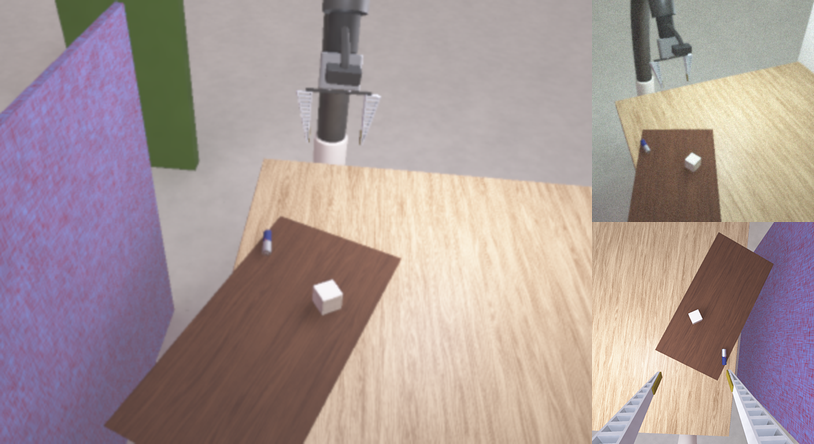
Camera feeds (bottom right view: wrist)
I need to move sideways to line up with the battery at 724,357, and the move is 0.106 meters right.
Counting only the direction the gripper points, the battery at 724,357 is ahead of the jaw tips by 0.232 meters.
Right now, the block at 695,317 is 0.272 meters from the gripper tips.
